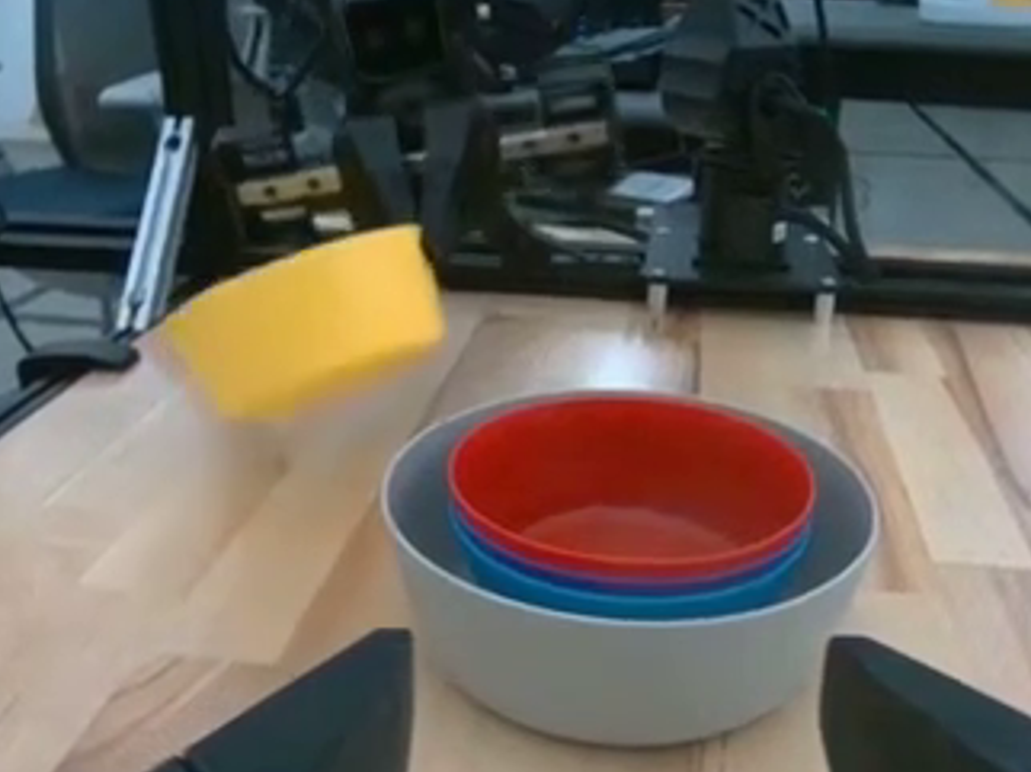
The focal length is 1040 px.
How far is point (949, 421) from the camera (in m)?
0.530
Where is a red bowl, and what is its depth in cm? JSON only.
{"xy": [619, 485], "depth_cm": 38.4}
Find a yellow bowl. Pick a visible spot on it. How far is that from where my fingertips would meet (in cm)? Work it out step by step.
Where the fingertips would meet: pixel (642, 671), depth ≈ 10.9 cm
Yellow bowl: pixel (328, 315), depth ≈ 38.4 cm
Ahead = object depth − fingertip depth = 38.4 − 10.9 = 27.5 cm
Right of the fingertips ≈ -9.0 cm
Down from the fingertips ≈ -8.5 cm
Total distance = √(ahead² + right² + down²) = √(27.5² + (-9.0)² + (-8.5)²) = 30.2 cm
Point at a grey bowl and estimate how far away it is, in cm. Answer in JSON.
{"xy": [603, 680], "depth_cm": 28.3}
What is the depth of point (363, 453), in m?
0.491
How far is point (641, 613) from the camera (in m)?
0.285
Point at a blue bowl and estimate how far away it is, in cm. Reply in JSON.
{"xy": [754, 594], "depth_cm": 29.6}
